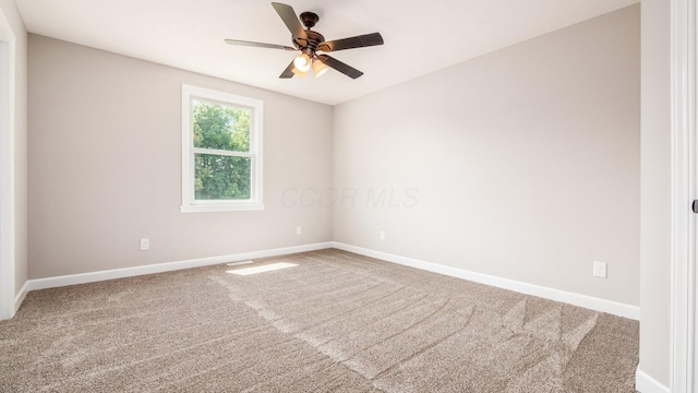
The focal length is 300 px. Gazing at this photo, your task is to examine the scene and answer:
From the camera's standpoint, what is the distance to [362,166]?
4730mm

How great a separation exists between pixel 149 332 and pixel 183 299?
652mm

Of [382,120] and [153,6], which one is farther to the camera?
[382,120]

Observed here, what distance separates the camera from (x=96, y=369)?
162 cm

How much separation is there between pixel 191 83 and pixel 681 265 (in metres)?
4.56

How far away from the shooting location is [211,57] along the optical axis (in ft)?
10.9

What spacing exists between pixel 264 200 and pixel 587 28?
161 inches

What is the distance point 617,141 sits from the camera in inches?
96.0

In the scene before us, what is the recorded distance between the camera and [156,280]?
10.8 feet

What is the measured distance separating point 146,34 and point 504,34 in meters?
3.40

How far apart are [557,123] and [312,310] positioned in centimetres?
276

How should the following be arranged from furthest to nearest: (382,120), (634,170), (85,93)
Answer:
(382,120)
(85,93)
(634,170)

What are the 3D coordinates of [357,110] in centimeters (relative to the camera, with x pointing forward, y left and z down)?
(482, -13, -138)

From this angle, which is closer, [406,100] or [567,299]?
[567,299]

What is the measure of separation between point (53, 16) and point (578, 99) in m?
4.62

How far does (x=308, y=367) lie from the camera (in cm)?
167

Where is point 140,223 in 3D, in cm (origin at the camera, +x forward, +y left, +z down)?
(346, 242, 31)

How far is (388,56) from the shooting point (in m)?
3.28

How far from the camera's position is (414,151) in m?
3.97

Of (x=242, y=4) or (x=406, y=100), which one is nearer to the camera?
(x=242, y=4)

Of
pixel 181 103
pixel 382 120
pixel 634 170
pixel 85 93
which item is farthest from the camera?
pixel 382 120

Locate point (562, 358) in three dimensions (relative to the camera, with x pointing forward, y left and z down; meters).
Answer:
(1.77, -1.26, 0.96)

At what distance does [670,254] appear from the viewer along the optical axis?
1.34 m
